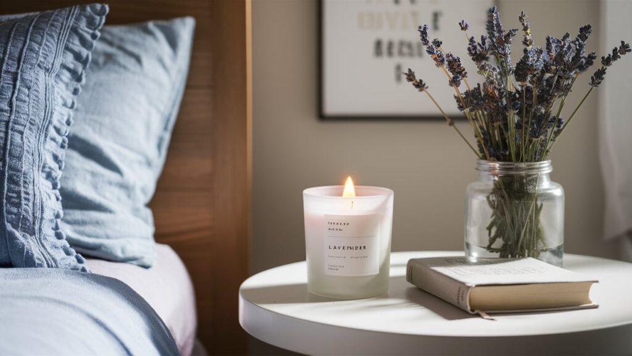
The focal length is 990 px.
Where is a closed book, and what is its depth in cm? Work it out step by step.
Location: (500, 283)
Endpoints: (405, 275), (587, 293)
Size in pixels = sqrt((587 - 405)**2 + (293 - 275)**2) = 183 px
Actual size ~ 17.1 cm
Depth = focal length * actual size / size in pixels = 990 * 17.1 / 183 = 92.5 cm
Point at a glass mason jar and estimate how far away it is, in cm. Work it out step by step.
Location: (515, 212)
Endpoints: (476, 180), (562, 254)
Size in pixels = sqrt((562 - 476)**2 + (254 - 180)**2) = 113 px
Actual size ~ 11.8 cm
Depth = focal length * actual size / size in pixels = 990 * 11.8 / 113 = 103.4 cm
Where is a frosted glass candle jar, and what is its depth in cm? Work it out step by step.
Location: (348, 241)
Endpoints: (342, 185), (348, 298)
Size in pixels = sqrt((348 - 342)**2 + (298 - 185)**2) = 113 px
Actual size ~ 11.1 cm
Depth = focal length * actual size / size in pixels = 990 * 11.1 / 113 = 97.2 cm
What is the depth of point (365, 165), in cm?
147.9
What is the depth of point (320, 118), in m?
1.46
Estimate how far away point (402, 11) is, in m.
1.43
